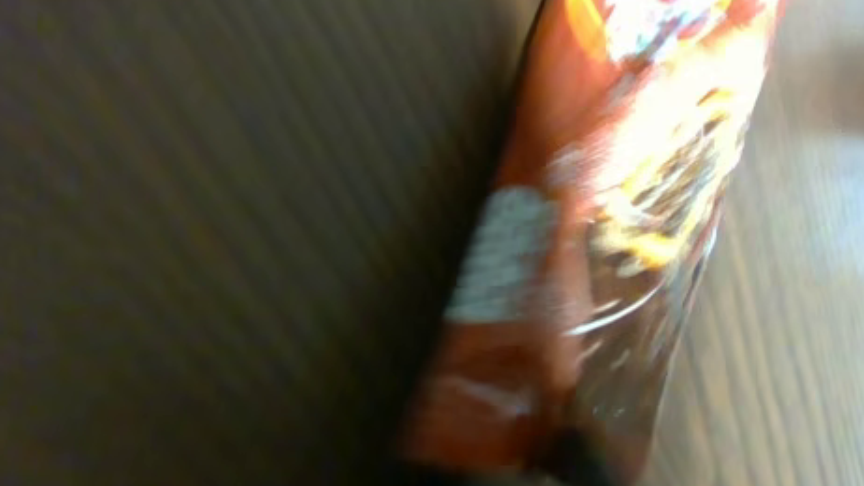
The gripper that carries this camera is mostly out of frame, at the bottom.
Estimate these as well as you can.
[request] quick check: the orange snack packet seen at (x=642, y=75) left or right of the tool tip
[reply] right
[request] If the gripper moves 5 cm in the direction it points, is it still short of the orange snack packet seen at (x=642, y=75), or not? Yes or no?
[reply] No.
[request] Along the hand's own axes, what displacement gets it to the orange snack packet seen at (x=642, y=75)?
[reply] Right by 2.0 cm; up by 5.8 cm; forward by 2.4 cm.
